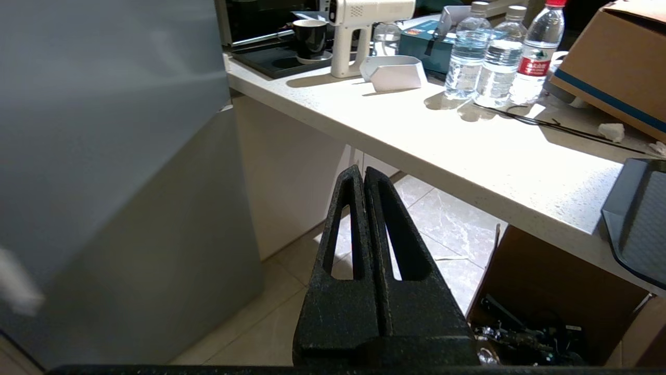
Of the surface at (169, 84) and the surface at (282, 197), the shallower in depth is the surface at (169, 84).
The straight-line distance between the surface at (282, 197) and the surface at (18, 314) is 29.9 in.
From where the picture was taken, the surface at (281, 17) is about 41.1 in away.
